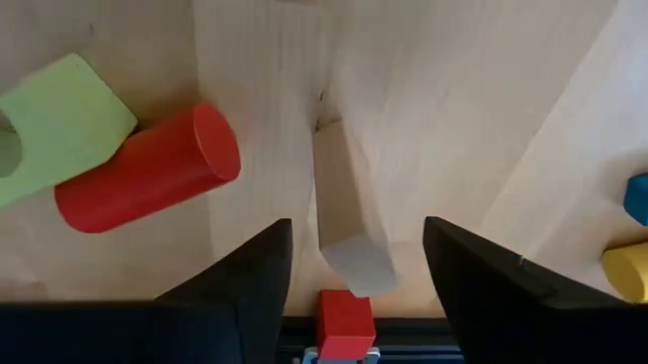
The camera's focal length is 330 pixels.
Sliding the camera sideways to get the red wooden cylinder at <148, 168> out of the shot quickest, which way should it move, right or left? Right.
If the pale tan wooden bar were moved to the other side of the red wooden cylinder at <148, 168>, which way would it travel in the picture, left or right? Left.
